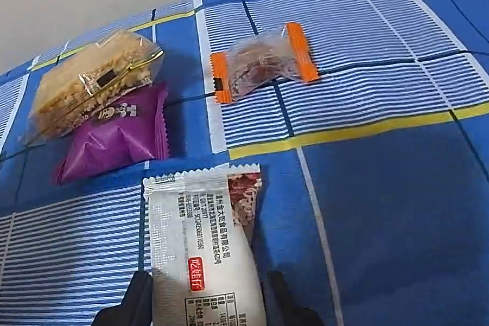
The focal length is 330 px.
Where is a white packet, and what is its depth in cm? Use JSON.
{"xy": [209, 310], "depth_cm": 10.8}
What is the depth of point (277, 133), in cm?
16.3
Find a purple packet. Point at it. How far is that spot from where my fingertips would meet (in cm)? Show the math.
Where the fingertips would meet: pixel (208, 282), depth ≈ 12.9 cm
Purple packet: pixel (127, 132), depth ≈ 15.7 cm
Ahead = object depth - fingertip depth = 15.7 - 12.9 = 2.8 cm
Right of the fingertips ≈ -3.9 cm
Down from the fingertips ≈ -6.5 cm
Distance = sqrt(ahead^2 + right^2 + down^2) = sqrt(2.8^2 + (-3.9)^2 + (-6.5)^2) = 8.1 cm
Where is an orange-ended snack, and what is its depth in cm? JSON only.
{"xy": [257, 61], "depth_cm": 17.0}
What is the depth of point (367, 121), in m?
0.153
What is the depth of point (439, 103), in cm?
14.6
